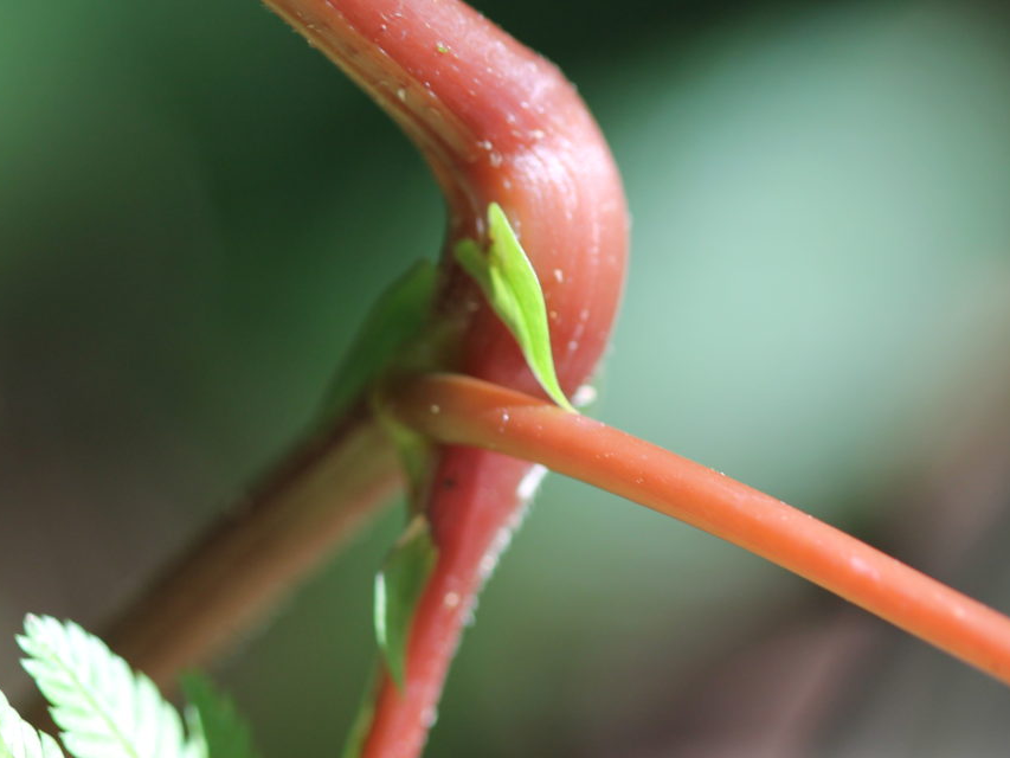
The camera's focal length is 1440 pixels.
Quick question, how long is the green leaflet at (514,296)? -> approx. 1.0 centimetres
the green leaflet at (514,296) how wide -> approx. 0.2 centimetres
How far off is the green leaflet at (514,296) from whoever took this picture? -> approx. 6.6 centimetres
